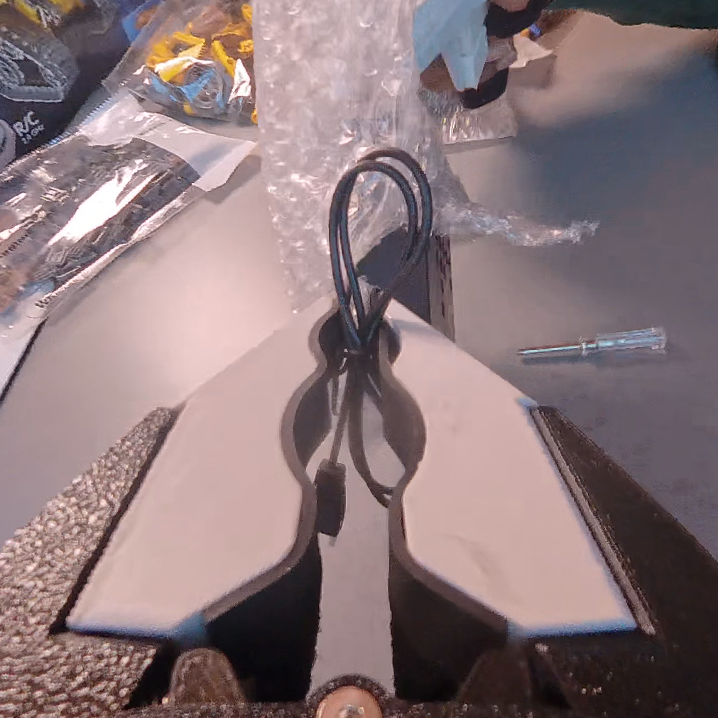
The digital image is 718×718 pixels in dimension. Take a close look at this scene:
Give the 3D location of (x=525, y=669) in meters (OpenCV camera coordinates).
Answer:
(0.017, 0.032, 0.060)

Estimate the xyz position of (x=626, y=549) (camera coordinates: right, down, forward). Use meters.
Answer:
(0.034, 0.024, 0.073)

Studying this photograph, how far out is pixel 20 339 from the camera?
32.6 centimetres

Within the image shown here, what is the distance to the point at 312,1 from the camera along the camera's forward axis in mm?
153

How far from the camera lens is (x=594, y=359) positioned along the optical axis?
24.5 cm

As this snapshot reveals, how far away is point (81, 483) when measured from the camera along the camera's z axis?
0.08 metres

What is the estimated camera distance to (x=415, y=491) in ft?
0.27

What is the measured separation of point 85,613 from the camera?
0.07 m

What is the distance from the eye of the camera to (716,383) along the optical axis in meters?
0.23

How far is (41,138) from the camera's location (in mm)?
480

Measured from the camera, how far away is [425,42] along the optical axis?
0.21 metres
